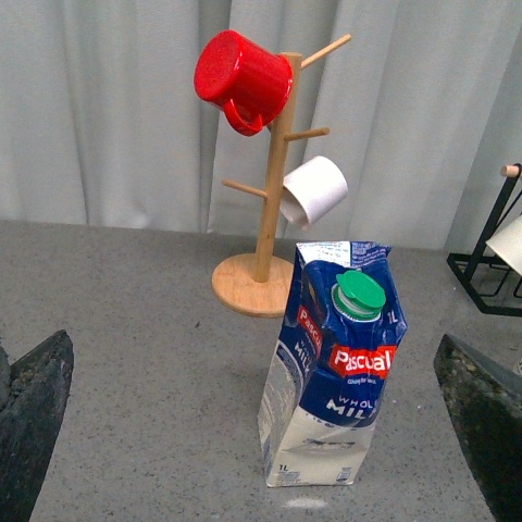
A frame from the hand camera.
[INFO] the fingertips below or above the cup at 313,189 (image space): below
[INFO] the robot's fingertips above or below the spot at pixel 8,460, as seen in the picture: above
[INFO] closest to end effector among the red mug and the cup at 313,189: the red mug
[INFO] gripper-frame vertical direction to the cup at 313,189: down
